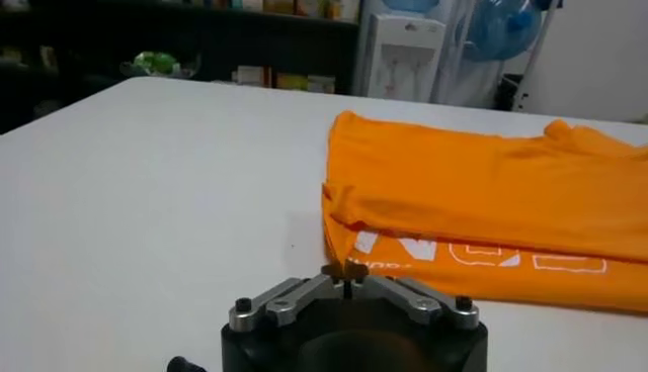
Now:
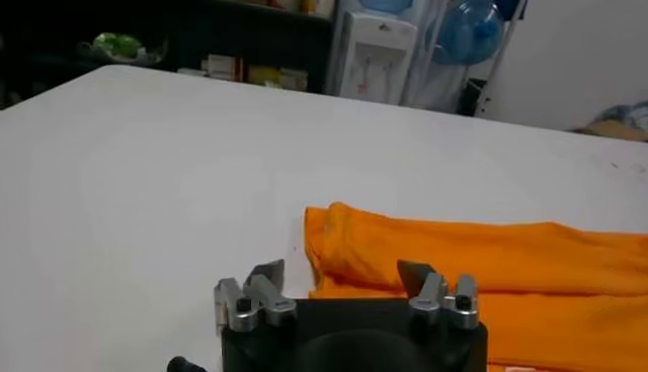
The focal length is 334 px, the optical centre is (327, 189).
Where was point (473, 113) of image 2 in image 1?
[509, 109]
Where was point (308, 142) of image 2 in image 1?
[323, 140]
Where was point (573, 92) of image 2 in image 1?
[624, 82]
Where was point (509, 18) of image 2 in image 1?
[546, 8]
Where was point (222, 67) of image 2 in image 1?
[251, 77]
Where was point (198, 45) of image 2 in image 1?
[229, 58]
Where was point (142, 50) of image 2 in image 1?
[176, 65]
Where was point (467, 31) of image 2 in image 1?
[499, 25]
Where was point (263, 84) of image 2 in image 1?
[291, 89]
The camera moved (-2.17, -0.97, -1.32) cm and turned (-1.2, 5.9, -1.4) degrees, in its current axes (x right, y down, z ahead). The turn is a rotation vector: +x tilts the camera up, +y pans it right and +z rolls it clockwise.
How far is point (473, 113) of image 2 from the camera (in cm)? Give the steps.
Same point in image 1: (509, 109)
Lens distortion: small
With the camera's turn undone = (509, 109) rotated by (1.2, -5.9, 1.4) degrees = (469, 110)
Shift in x = 469 - 473 = -4 px, too small to triangulate
Depth ≈ 180.2 cm
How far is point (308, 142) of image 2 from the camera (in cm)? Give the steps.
Same point in image 1: (323, 140)
Lens distortion: small
With the camera's turn undone = (323, 140) rotated by (1.2, -5.9, 1.4) degrees = (290, 132)
Shift in x = 290 - 308 = -18 px
Pixels from centre = 290 - 327 = -37 px
Depth = (focal length × move right - pixels from centre × move ahead) / shift = (334 × (-2.17) - (-37) × (-1.32)) / (-18) = (-724.78 - 48.84) / (-18) = -773.62 / (-18) = 43.0 cm
